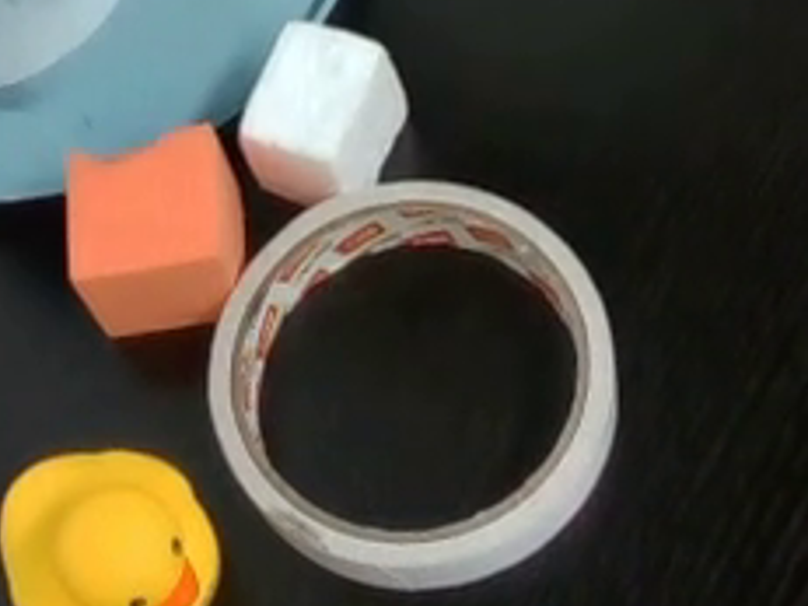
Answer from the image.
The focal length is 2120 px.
What distance separates the orange block at <155, 222> from the camera? Give it in inches. Answer in JSON. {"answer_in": 19.8}
How wide is the orange block at <155, 222> from the gripper's point of view? Give it in inches. Answer in JSON. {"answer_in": 1.6}
What's the tape roll at <351, 229>'s width? Give it in inches. Answer in JSON. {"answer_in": 3.6}
How far does the tape roll at <351, 229> lie from the point of view of this shot? Give it in inches. Answer in JSON. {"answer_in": 20.2}
